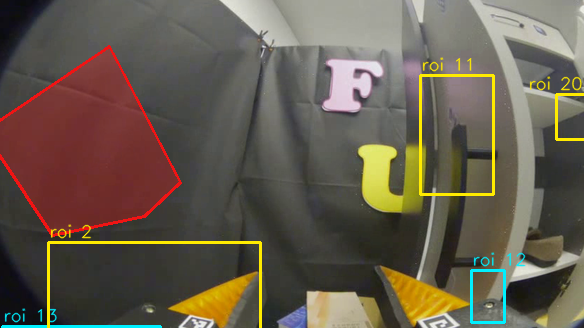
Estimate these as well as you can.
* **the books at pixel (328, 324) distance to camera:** 49.9 cm.
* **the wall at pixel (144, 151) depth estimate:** 61.0 cm.
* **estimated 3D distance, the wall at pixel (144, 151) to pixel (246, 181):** 53.1 cm.
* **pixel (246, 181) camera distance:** 105.5 cm.
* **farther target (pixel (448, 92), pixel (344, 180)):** Pixel (344, 180).
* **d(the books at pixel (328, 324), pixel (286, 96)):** 112.9 cm.
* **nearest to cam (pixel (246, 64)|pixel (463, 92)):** Pixel (463, 92).
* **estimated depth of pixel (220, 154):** 92.5 cm.
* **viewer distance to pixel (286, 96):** 111.9 cm.
